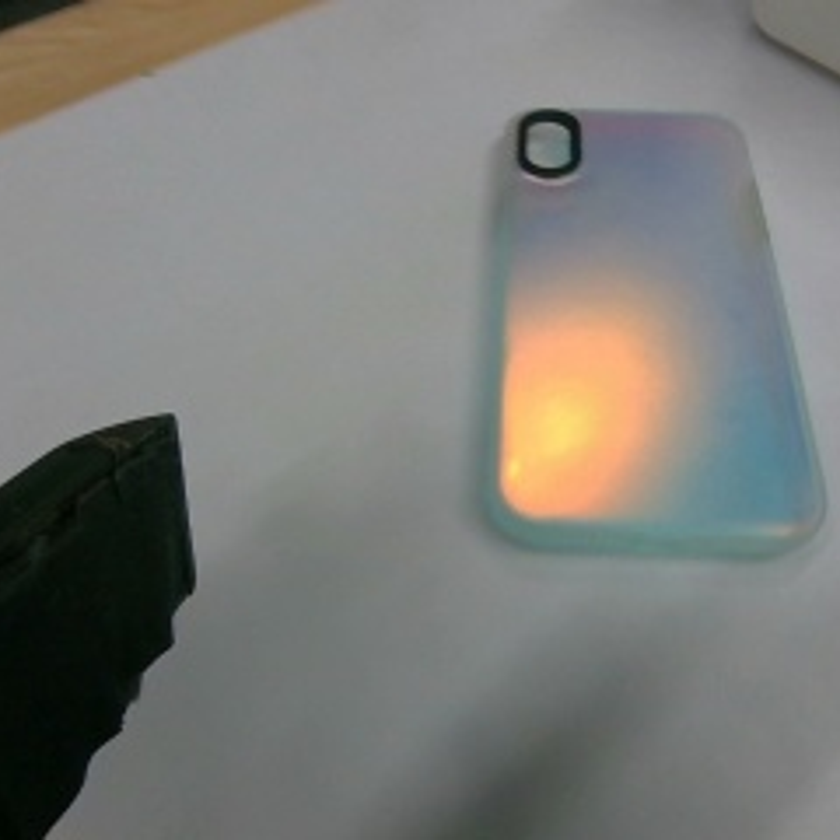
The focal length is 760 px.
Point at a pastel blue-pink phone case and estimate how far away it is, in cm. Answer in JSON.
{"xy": [652, 460], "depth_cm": 18.2}
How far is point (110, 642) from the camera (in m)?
0.072
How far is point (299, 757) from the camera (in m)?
0.144
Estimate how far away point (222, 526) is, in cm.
17.0
